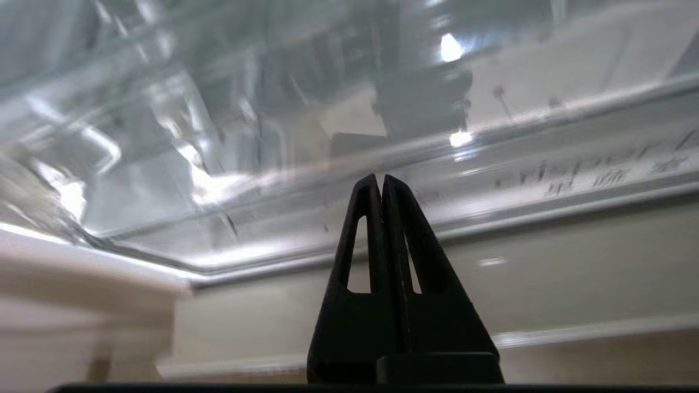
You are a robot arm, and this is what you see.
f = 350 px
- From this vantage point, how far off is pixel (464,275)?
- ~21.6 cm
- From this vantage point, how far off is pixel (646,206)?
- ~19.7 cm
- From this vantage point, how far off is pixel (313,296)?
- ~24.3 cm
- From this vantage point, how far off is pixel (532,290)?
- ~20.2 cm
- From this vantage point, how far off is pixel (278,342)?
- ~24.0 cm
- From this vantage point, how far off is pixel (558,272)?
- ~20.1 cm
